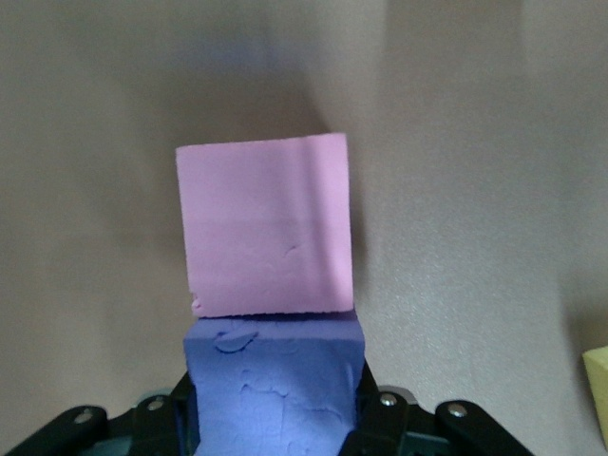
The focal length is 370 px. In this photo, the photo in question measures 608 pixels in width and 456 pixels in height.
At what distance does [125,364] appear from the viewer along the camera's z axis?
206 millimetres

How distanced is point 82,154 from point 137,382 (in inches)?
5.08

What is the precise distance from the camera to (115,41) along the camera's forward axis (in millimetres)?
183

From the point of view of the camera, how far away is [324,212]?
0.415 ft

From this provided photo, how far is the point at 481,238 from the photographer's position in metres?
0.183

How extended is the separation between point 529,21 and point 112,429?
0.231 m

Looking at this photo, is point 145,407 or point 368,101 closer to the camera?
point 145,407

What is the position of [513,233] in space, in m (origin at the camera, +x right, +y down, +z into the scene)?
(0.103, 0.002, 0.182)

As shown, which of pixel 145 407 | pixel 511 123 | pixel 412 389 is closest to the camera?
pixel 145 407

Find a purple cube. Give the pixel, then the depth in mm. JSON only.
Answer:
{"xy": [275, 375], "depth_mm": 128}

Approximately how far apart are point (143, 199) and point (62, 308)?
0.260ft

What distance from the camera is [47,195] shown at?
196mm

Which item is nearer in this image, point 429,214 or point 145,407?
point 145,407

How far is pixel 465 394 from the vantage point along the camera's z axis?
19.5 cm

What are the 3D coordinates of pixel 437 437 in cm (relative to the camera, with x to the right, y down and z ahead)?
(3.7, 5.8, 10.2)

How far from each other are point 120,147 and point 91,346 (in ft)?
0.368

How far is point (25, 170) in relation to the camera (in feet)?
0.639

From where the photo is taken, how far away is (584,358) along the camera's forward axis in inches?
7.29
